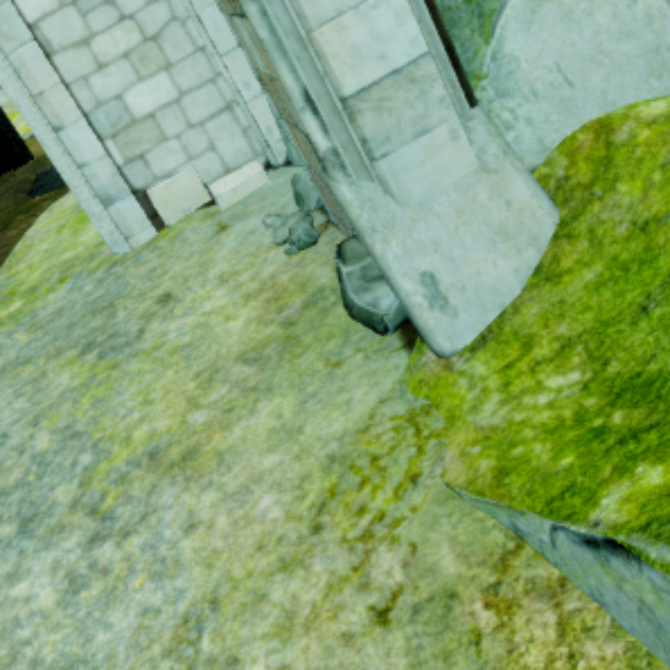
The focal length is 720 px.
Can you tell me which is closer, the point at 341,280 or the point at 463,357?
the point at 463,357

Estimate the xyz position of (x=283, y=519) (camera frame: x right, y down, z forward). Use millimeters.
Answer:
(-248, 787, 3415)

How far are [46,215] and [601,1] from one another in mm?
9281

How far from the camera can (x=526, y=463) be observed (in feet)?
9.38

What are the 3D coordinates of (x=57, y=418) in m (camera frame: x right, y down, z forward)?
(-1.99, 0.56, 5.17)

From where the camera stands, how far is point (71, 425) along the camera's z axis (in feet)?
16.4

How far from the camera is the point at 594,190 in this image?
11.9 ft

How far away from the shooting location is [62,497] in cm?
435

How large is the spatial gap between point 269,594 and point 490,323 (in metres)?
1.59

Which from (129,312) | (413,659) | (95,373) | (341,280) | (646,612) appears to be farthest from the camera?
(129,312)

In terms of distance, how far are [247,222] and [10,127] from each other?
42.5 ft

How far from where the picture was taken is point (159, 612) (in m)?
3.32

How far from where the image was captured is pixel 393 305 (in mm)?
4043

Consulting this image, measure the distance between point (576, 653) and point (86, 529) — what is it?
101 inches

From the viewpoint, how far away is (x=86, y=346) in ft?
19.7

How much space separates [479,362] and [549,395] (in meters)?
0.45

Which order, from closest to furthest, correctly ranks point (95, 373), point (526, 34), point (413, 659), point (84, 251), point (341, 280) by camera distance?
point (413, 659) < point (526, 34) < point (341, 280) < point (95, 373) < point (84, 251)

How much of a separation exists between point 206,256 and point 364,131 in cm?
322

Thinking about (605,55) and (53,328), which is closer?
(605,55)

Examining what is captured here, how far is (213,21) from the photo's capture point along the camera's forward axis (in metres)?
6.56

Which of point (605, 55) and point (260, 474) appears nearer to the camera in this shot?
point (260, 474)

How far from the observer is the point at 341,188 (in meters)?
3.74

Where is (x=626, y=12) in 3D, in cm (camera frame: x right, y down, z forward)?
(163, -182, 395)
